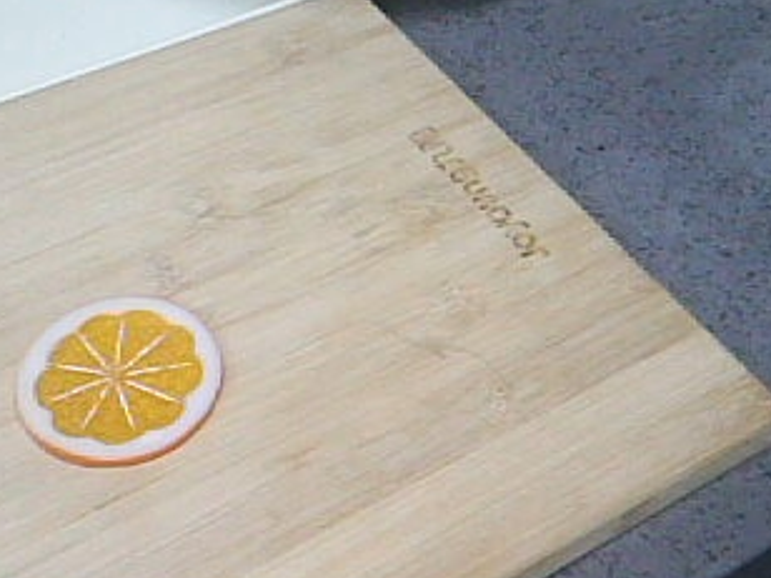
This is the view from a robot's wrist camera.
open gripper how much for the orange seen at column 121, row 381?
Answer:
2.2 inches
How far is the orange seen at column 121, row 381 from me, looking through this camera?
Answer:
13.7 inches
